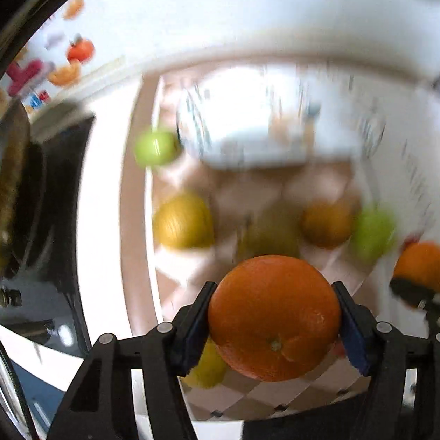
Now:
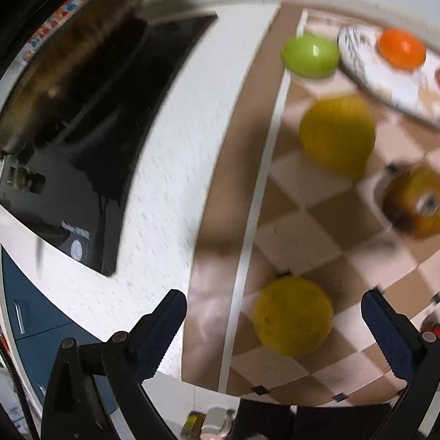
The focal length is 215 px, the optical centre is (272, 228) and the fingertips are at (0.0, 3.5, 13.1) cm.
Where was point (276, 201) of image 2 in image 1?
[165, 284]
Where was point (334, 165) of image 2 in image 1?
[189, 246]
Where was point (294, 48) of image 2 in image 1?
[141, 150]
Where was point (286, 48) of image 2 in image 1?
[137, 152]
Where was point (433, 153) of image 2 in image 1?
[293, 184]
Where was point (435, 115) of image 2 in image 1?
[290, 143]
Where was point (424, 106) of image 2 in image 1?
[276, 140]
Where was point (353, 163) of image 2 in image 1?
[203, 239]
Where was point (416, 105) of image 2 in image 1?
[266, 145]
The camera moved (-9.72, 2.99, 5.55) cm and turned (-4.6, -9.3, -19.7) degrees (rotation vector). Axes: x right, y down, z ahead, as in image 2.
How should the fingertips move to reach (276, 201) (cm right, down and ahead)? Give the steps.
Same point in image 1: (165, 284)
Lens distortion: too large to triangulate
Depth by eye ≈ 17.7 cm
Right of the camera = (x − centre x) × depth / focal length = (276 − 272) × 17.7 / 215 = 0.3 cm
Down from the camera = (y − centre y) × depth / focal length = (201 − 228) × 17.7 / 215 = -2.2 cm
Offset = (right, down, depth) − fingertips = (0.3, -2.2, 17.7) − (0.0, 3.5, 13.1) = (0.3, -5.7, 4.6) cm
Between the fingers? no
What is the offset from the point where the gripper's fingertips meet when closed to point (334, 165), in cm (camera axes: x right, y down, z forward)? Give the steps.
Same point in image 1: (189, 246)
Lens distortion: too large to triangulate
Depth by eye ≈ 14.4 cm
Right of the camera ≈ 4.4 cm
Down from the camera ≈ -4.5 cm
Offset = (right, down, depth) − fingertips = (4.4, -4.5, 14.4) − (0.0, 3.5, 13.1) = (4.4, -8.0, 1.3) cm
Between the fingers? no
